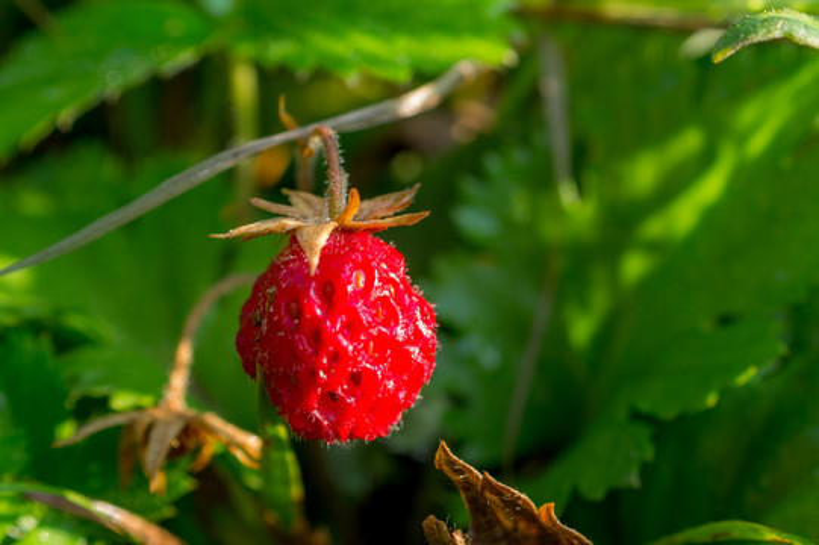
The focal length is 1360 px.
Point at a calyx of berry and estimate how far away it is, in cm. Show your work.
Pixel: (329, 209)
Opposite edges: (211, 235), (417, 191)
Size in the image = sqrt((417 - 211)^2 + (235 - 191)^2) = 211 px
True size ≈ 1.3 cm
Depth = focal length * true size / size in the image = 1360 * 1.3 / 211 = 8.4 cm
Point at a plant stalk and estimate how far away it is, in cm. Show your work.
Pixel: (189, 336)
Opposite edges: (164, 404), (229, 276)
Size in the image = sqrt((229 - 164)^2 + (404 - 276)^2) = 144 px
True size ≈ 1.0 cm
Depth = focal length * true size / size in the image = 1360 * 1.0 / 144 = 9.4 cm
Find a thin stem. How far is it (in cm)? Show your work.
Pixel: (557, 115)
Opposite edges: (545, 32), (569, 206)
Size in the image = sqrt((569 - 545)^2 + (206 - 32)^2) = 176 px
True size ≈ 1.6 cm
Depth = focal length * true size / size in the image = 1360 * 1.6 / 176 = 12.4 cm
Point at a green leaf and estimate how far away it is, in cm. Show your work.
Pixel: (279, 467)
Opposite edges: (262, 380), (291, 529)
Size in the image = sqrt((291 - 262)^2 + (529 - 380)^2) = 152 px
True size ≈ 1.1 cm
Depth = focal length * true size / size in the image = 1360 * 1.1 / 152 = 9.8 cm
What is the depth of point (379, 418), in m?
0.084
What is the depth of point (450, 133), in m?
0.163
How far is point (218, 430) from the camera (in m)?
0.091
